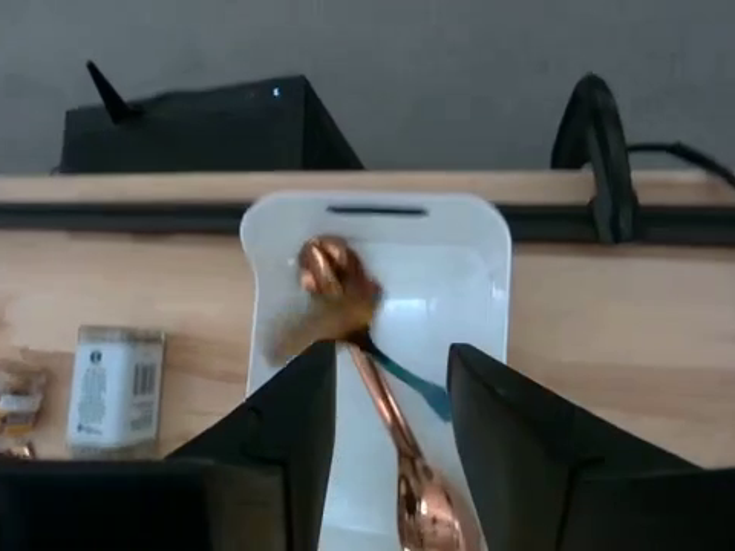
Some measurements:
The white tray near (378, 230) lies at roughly 29.4 cm from the camera.
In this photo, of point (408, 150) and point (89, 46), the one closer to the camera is point (408, 150).
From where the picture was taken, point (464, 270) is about 31.1 cm away.
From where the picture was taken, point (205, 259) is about 35.8 cm away.
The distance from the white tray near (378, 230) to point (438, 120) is 103.6 cm.
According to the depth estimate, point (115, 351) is 31.4 cm from the camera.
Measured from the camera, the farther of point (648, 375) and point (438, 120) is point (438, 120).
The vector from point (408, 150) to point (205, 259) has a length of 97.1 cm.
